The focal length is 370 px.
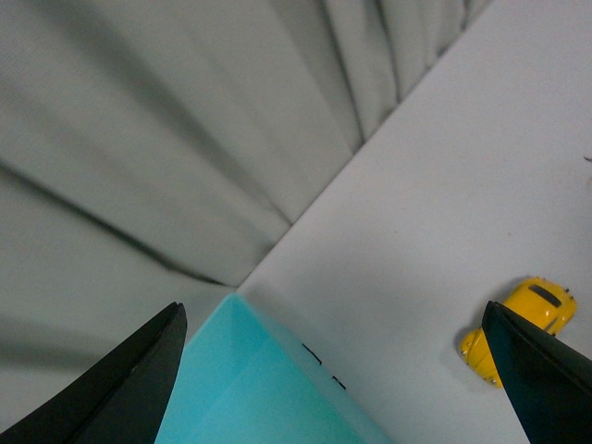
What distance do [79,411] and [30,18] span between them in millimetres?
259

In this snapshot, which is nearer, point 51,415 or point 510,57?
point 51,415

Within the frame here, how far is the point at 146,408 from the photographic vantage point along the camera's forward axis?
0.260 feet

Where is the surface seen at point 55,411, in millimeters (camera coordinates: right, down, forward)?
(-41, 31, 63)

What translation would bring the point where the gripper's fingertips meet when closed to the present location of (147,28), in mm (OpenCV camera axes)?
(-111, -159, 152)

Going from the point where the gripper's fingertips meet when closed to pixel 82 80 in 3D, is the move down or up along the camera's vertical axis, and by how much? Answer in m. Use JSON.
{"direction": "up", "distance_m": 0.124}

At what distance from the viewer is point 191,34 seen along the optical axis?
0.27 metres

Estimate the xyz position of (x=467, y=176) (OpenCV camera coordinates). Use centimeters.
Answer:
(19.9, -5.9, 42.5)

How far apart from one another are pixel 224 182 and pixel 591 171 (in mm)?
372

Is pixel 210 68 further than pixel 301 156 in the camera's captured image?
No

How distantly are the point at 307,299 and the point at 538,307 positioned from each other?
0.24m

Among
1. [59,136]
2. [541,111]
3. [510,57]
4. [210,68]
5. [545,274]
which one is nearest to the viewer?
[59,136]

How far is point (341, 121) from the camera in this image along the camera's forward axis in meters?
0.46

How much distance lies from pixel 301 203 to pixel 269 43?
21.6 cm

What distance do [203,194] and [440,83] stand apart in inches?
14.01

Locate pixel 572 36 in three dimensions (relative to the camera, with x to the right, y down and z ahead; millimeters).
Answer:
(330, -228, 438)

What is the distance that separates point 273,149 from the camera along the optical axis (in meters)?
0.40

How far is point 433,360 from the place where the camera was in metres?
0.35

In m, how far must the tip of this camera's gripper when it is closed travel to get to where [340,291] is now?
0.34

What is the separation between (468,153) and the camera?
1.433ft

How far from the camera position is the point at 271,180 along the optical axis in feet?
1.40

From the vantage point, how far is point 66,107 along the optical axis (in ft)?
0.84

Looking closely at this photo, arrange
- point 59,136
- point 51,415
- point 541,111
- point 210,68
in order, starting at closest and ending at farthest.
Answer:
point 51,415 < point 59,136 < point 210,68 < point 541,111

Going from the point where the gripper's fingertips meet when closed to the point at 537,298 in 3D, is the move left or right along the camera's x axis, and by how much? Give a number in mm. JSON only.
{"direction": "right", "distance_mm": 189}

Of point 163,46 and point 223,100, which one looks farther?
point 223,100

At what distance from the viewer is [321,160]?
46.7 cm

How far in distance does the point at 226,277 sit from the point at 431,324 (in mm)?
250
